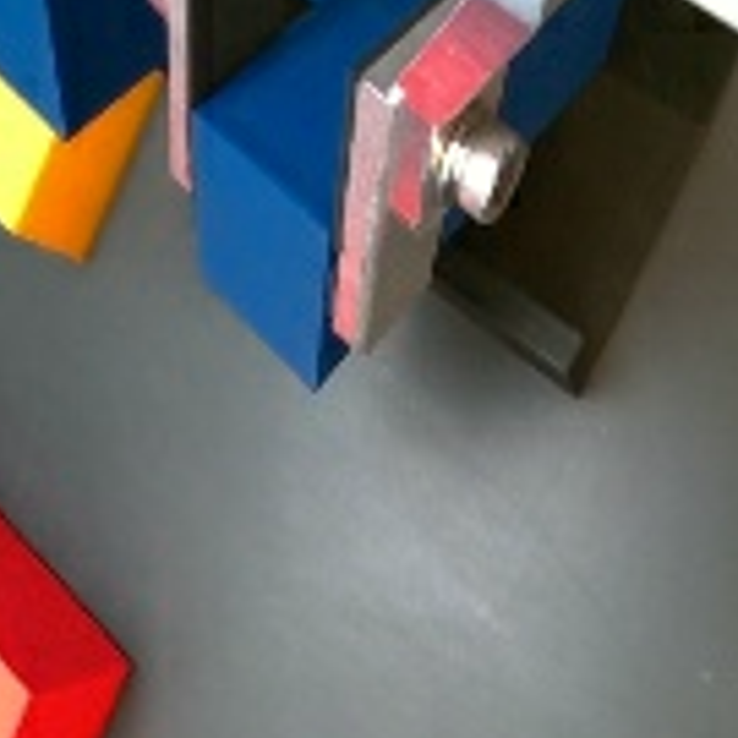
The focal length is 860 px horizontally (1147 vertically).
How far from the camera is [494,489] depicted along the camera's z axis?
0.234 m

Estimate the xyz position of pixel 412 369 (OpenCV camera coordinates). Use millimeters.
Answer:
(11, 0, 242)

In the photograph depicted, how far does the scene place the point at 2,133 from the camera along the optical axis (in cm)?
24.3

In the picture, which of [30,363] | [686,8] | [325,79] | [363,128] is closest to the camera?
[363,128]

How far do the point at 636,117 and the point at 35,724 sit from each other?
0.633 ft

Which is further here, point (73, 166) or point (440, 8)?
point (73, 166)

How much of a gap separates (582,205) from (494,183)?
115 mm

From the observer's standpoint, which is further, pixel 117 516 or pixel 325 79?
pixel 117 516

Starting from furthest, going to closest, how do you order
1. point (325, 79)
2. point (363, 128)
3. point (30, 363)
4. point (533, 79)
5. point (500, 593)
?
point (30, 363)
point (500, 593)
point (533, 79)
point (325, 79)
point (363, 128)

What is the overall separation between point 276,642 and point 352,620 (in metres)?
0.024

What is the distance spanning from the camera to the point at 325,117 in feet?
0.498

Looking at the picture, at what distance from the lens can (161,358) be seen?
0.263m

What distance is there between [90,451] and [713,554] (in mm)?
179

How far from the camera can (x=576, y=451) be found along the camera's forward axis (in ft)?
0.751

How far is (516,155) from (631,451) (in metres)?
0.119

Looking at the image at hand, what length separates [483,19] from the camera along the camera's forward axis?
12.2cm

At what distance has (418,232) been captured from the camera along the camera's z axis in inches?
5.38

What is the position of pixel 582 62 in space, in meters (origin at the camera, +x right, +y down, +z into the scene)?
(0.046, -0.050, 0.197)

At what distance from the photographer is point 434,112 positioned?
0.376 feet

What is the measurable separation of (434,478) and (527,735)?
0.179 ft

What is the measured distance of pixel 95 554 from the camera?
26.4 cm

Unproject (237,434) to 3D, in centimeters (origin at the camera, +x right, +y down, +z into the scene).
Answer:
(-4.0, 1.5, 25.4)

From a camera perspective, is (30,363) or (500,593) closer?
(500,593)
